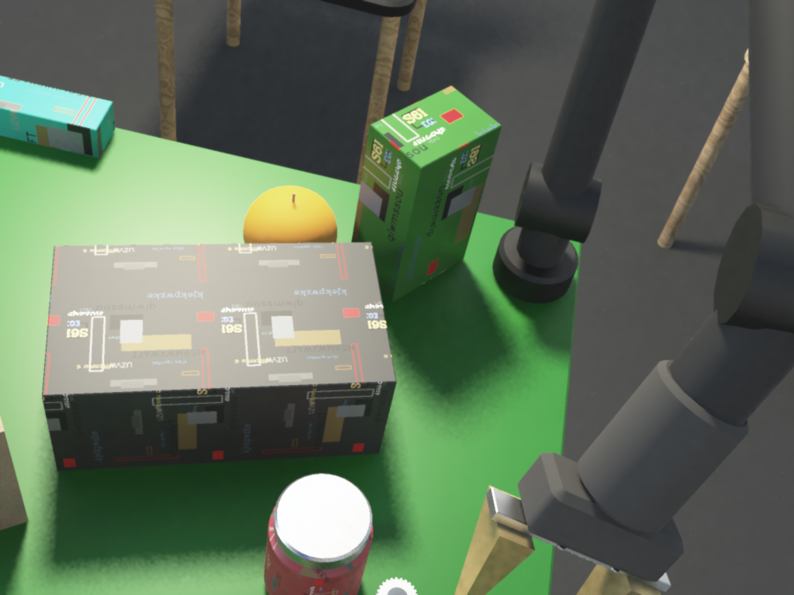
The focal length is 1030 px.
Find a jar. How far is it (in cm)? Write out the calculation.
Pixel: (318, 538)
Edges: (267, 534), (372, 534)
Size in pixels = 372 - 267 = 105 px
Real size ≈ 7.0 cm
Depth = focal length * real size / size in pixels = 1030 * 7.0 / 105 = 68.7 cm
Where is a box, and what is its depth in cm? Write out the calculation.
Pixel: (215, 354)
Edges: (45, 358), (391, 354)
Size in pixels = sqrt((391 - 45)^2 + (358 - 354)^2) = 346 px
Real size ≈ 24.3 cm
Depth = focal length * real size / size in pixels = 1030 * 24.3 / 346 = 72.3 cm
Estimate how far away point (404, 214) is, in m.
0.841
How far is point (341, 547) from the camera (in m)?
0.659
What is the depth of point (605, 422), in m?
1.711
